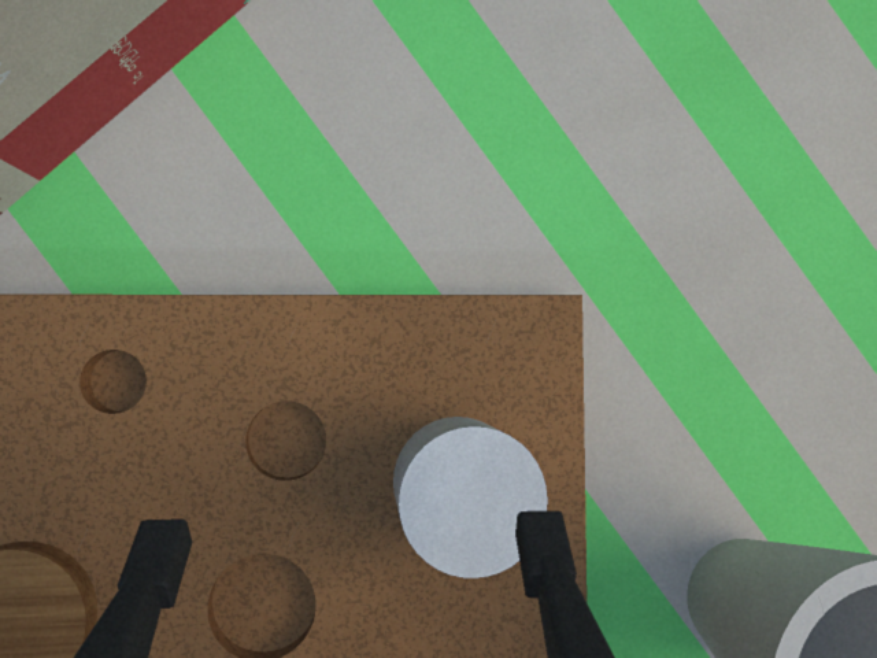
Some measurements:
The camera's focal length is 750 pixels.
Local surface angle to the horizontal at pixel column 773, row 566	80°
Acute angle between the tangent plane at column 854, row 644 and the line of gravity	10°
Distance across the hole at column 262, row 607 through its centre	1 inch
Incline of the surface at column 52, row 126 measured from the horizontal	90°
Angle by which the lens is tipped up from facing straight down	6°
